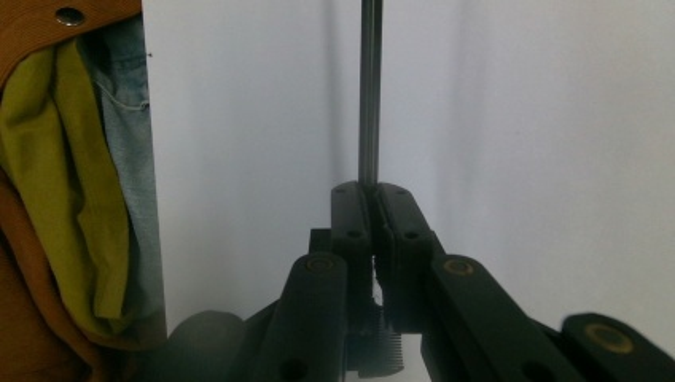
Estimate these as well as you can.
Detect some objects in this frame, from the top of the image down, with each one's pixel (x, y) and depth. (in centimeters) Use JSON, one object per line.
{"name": "blue denim garment", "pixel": [115, 58], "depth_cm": 26.0}
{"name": "olive green cloth", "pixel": [53, 148], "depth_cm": 21.0}

